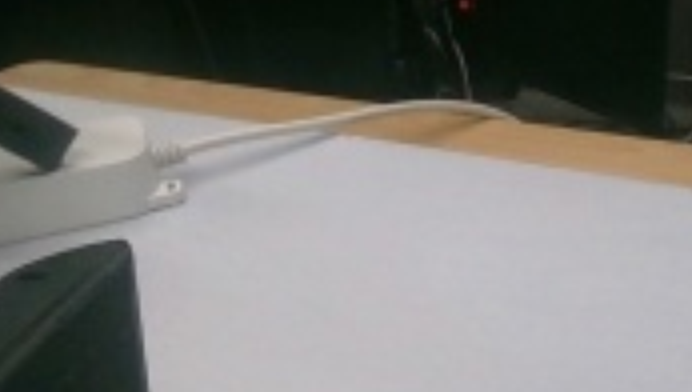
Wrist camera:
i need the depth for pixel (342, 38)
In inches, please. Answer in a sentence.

From where the picture was taken, pixel (342, 38) is about 70.1 in away.

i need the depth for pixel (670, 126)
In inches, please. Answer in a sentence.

From where the picture was taken, pixel (670, 126) is about 78.7 in away.

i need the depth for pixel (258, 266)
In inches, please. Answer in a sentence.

From where the picture was taken, pixel (258, 266) is about 15.4 in away.

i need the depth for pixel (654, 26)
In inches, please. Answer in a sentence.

From where the picture was taken, pixel (654, 26) is about 76.6 in away.

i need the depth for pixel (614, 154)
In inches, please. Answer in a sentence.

From where the picture was taken, pixel (614, 154) is about 19.4 in away.

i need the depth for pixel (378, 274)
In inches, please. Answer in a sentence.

From where the picture was taken, pixel (378, 274) is about 14.7 in away.

